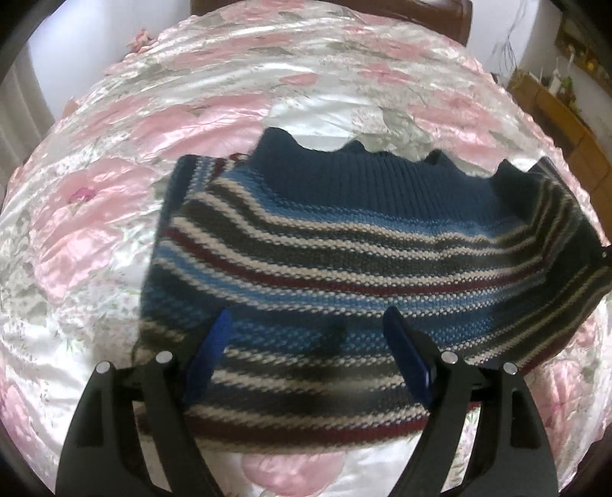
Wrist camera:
the spot at x=184, y=166/the spot at x=305, y=385 farther from lens = the spot at x=184, y=166
the spot at x=277, y=241 depth from viewpoint = 0.170 m
measured distance the spot at x=282, y=120 to the spot at x=277, y=241 = 0.192 m
